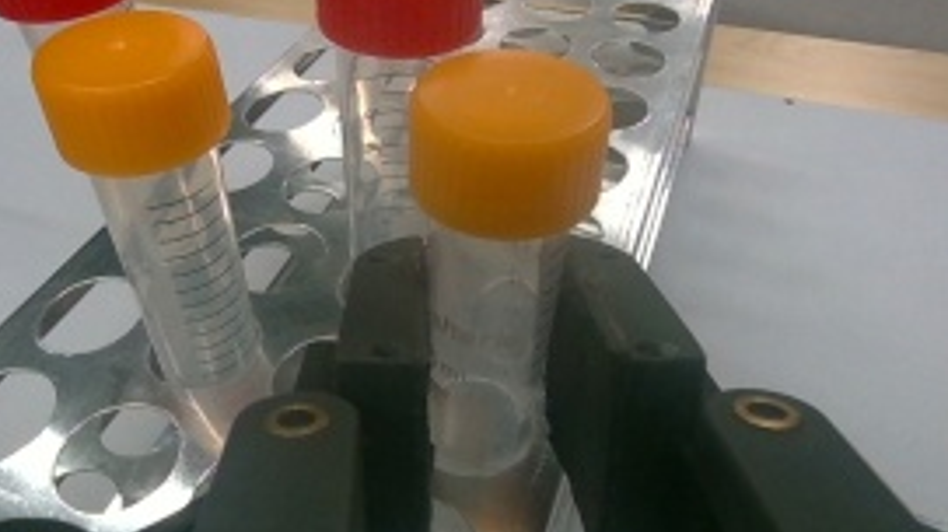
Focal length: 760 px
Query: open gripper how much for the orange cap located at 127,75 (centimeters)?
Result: 2.0
